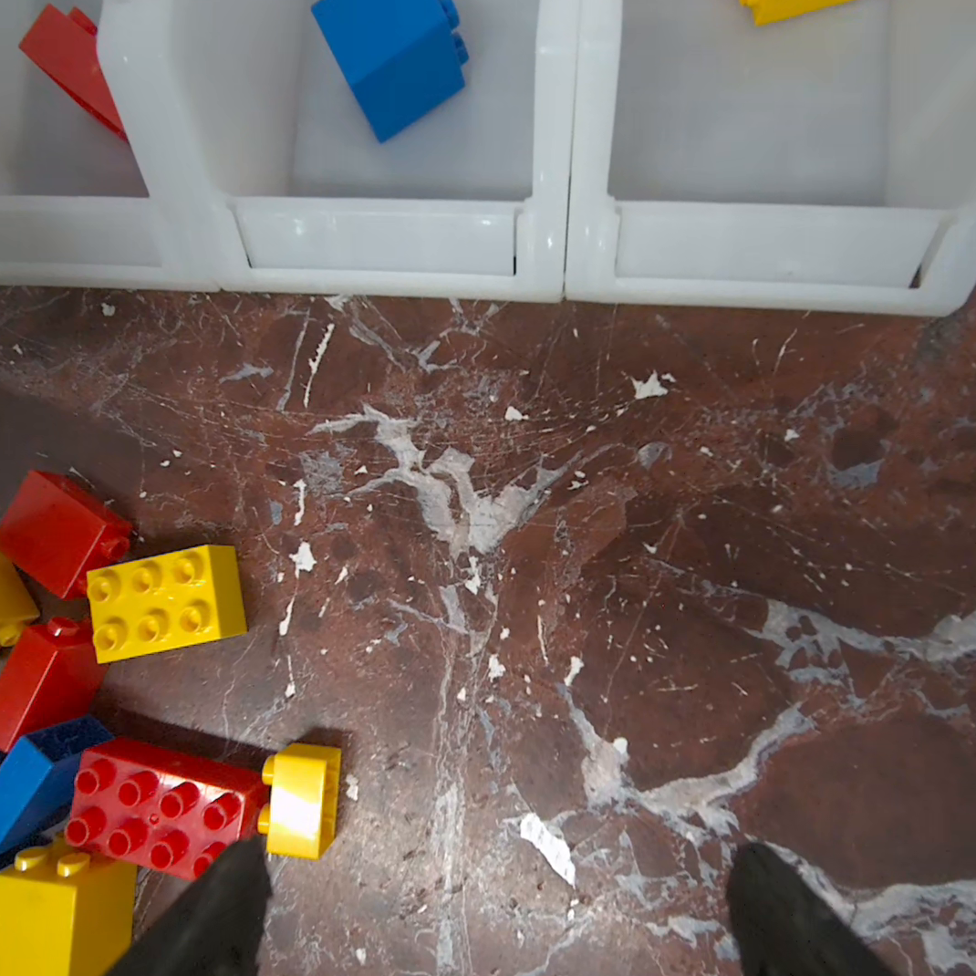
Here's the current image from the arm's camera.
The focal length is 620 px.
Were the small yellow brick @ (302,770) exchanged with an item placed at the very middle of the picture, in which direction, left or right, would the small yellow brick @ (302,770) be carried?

Right.

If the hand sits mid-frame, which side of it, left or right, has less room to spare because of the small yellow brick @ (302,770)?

Left.

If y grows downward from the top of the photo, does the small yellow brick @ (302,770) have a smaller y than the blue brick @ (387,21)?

No.

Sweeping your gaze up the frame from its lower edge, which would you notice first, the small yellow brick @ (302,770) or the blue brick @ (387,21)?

The small yellow brick.

